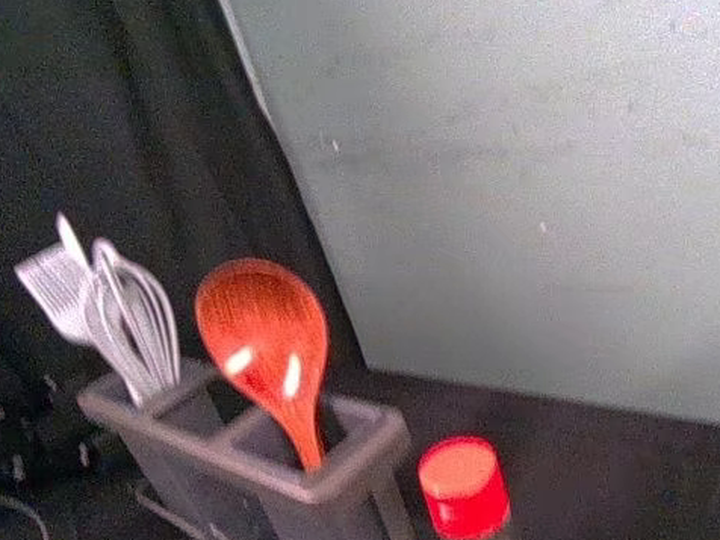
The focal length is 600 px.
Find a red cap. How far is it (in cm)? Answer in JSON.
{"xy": [462, 481], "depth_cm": 20.5}
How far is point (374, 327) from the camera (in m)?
1.150
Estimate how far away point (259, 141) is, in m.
0.953
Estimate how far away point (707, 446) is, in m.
0.428
